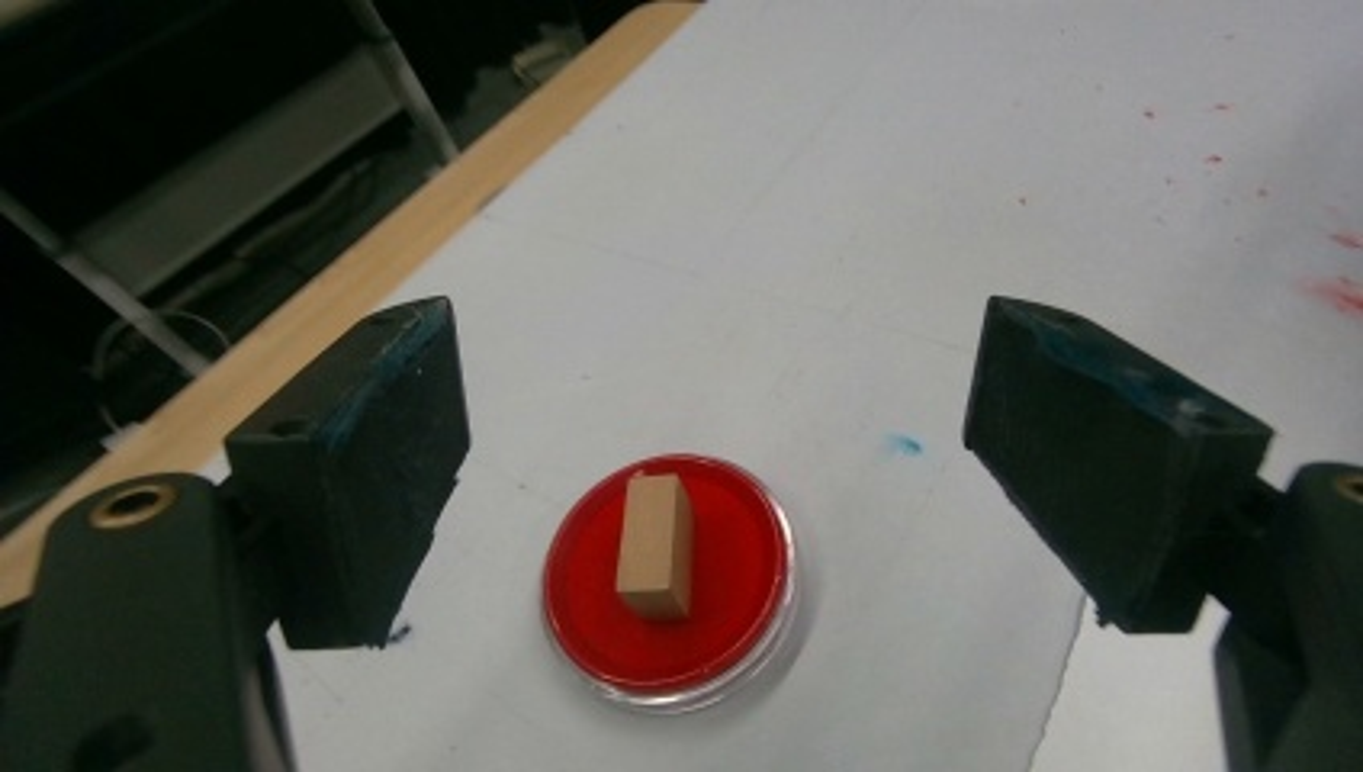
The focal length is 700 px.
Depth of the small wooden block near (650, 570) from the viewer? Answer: 18.3 cm
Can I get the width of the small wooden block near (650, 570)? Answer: 1.9 cm
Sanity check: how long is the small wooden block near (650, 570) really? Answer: 3.9 cm
